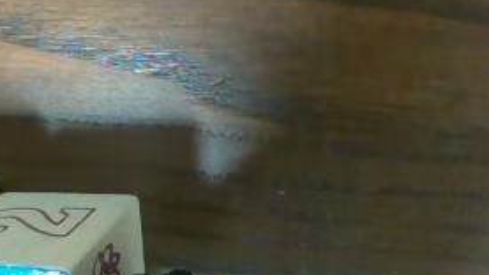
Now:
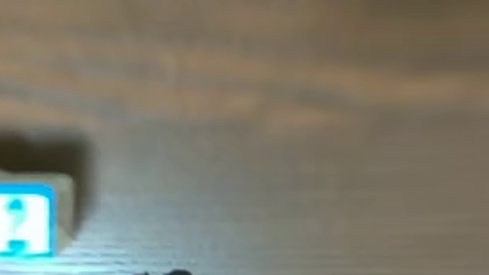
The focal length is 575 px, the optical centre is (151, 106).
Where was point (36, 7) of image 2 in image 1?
out of view
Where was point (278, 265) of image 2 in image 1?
out of view
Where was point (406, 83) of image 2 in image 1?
out of view
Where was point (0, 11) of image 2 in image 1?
out of view
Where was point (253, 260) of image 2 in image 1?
out of view
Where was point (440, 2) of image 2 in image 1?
out of view
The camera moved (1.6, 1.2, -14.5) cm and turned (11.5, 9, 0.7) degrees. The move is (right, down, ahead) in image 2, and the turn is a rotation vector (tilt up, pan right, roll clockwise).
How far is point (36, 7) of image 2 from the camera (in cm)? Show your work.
Same point in image 1: out of view, so can't triangulate
Estimated depth ≈ 24.6 cm
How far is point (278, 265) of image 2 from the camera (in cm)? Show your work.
Same point in image 1: out of view, so can't triangulate
Estimated depth ≈ 23.3 cm
